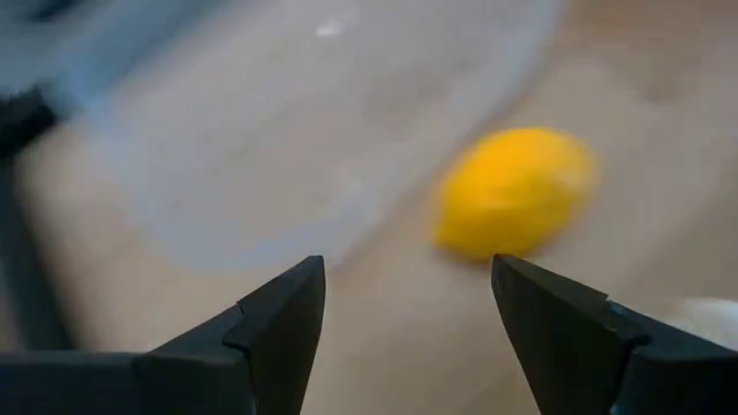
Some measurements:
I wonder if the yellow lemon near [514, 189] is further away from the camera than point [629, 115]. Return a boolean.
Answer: false
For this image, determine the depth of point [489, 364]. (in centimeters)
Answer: The camera is 16.0cm from point [489, 364].
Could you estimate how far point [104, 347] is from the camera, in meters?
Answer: It's about 0.194m away.
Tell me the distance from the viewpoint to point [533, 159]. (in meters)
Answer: I'd say 0.145m.
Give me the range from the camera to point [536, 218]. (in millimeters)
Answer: Roughly 146mm.
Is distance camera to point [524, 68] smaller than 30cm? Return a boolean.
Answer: true
